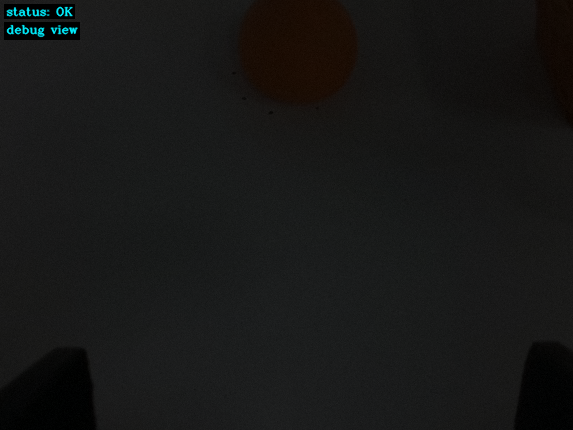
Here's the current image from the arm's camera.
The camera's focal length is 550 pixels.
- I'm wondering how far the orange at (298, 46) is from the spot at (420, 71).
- 4.5 inches
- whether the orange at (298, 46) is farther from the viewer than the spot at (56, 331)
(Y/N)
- Y
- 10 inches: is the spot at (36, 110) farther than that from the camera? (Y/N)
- Y
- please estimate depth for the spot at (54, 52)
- 19.2 inches
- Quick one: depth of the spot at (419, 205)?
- 15.5 inches
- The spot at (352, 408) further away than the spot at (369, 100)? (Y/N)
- N
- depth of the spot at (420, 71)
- 18.2 inches
